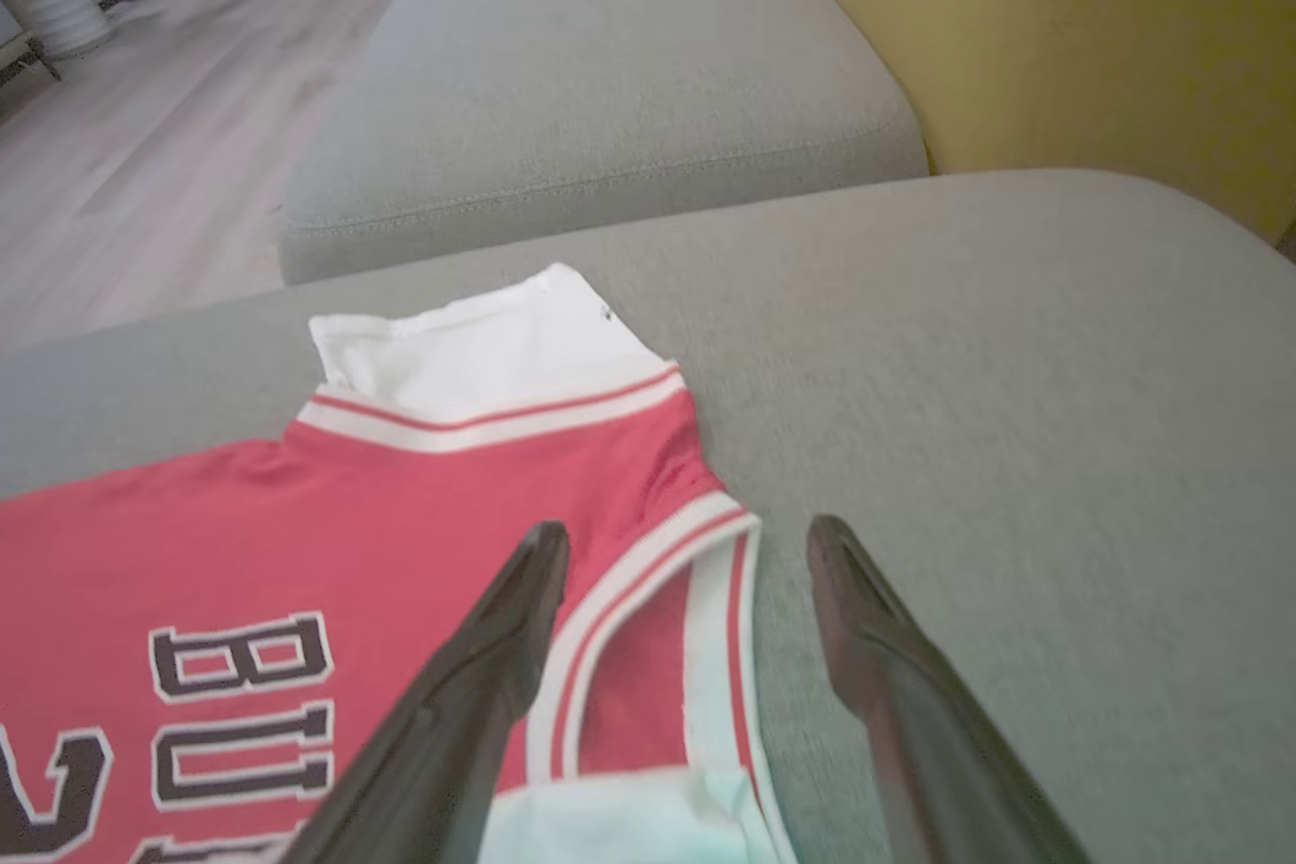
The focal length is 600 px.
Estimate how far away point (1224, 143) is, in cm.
41.5
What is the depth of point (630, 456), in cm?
22.3
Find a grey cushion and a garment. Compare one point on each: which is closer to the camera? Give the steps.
Grey cushion: at (533, 120), depth ≈ 47.8 cm
Garment: at (180, 615), depth ≈ 21.0 cm
Comparison: 21.0 < 47.8
Answer: garment
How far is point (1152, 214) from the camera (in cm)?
31.9
